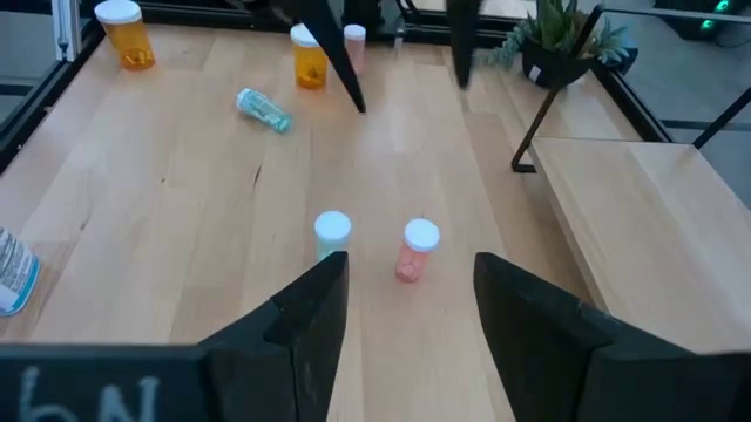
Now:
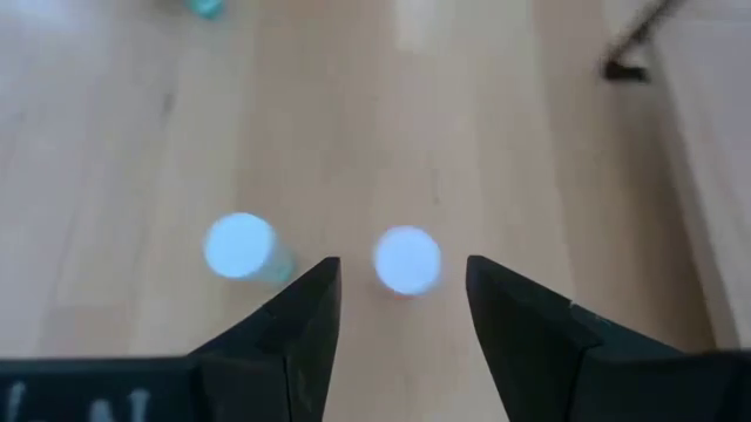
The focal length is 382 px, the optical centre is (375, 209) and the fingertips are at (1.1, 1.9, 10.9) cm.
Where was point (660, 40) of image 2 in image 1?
[535, 148]
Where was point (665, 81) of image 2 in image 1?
[543, 170]
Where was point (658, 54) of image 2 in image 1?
[537, 155]
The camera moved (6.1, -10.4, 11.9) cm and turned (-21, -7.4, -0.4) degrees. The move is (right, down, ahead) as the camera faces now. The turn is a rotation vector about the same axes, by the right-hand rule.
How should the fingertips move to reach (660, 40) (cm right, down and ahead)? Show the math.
Match in image 1: (535, 148)
Lens distortion: small
With the camera's turn undone = (535, 148) rotated by (21, 7.4, 0.4) degrees = (628, -22)
Parallax in y = -22 - 40 = -62 px
Pixels from centre = -22 - 209 = -231 px
Depth = (focal length × move down - pixels from centre × move ahead) / parallax = (382 × (-10.4) - (-231) × 11.9) / (-62) = (-3972.8 - (-2748.9)) / (-62) = -1223.9 / (-62) = 19.7 cm
Right of the camera ≈ 14.9 cm
Down from the camera ≈ -8.9 cm
Offset = (right, down, depth) - fingertips = (14.9, -8.9, 19.7) - (1.1, 1.9, 10.9) = (13.8, -10.8, 8.8) cm
Between the fingers? no
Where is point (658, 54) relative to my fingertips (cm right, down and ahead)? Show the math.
Match in image 1: (537, 155)
Lens distortion: small
With the camera's turn undone = (537, 155) rotated by (21, 7.4, 0.4) degrees = (628, -12)
Parallax in y = -12 - 54 = -66 px
Pixels from centre = -12 - 209 = -221 px
Depth = (focal length × move down - pixels from centre × move ahead) / parallax = (382 × (-10.4) - (-221) × 11.9) / (-66) = (-3972.8 - (-2629.9)) / (-66) = -1342.9 / (-66) = 20.3 cm
Right of the camera ≈ 15.3 cm
Down from the camera ≈ -8.4 cm
Offset = (right, down, depth) - fingertips = (15.3, -8.4, 20.3) - (1.1, 1.9, 10.9) = (14.2, -10.3, 9.4) cm
Between the fingers? no
